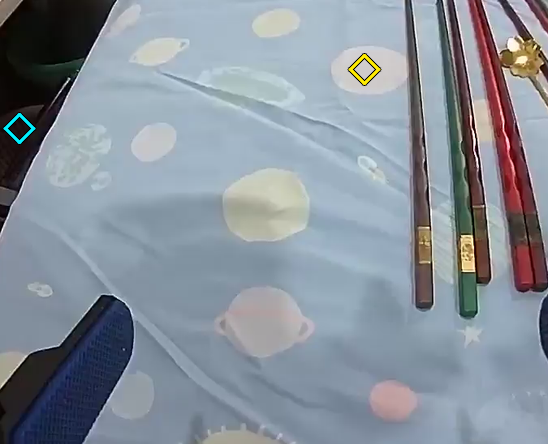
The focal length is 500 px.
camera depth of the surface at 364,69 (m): 0.30
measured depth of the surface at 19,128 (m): 0.64
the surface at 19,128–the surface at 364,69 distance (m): 0.54
